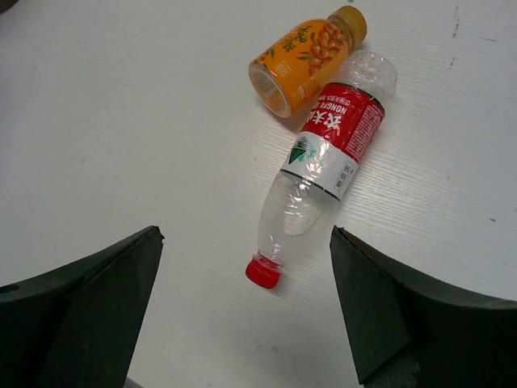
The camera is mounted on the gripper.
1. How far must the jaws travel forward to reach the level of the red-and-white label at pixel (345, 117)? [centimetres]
Something like 14.0 cm.
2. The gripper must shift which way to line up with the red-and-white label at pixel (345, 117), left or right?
The red-and-white label at pixel (345, 117)? right.
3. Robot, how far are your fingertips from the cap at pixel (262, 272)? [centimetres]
Roughly 14.6 cm.
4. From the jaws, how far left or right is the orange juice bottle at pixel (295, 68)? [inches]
Should be 1.5 in right.
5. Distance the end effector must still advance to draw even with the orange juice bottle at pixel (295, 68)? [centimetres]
18.3 cm along the approach axis.
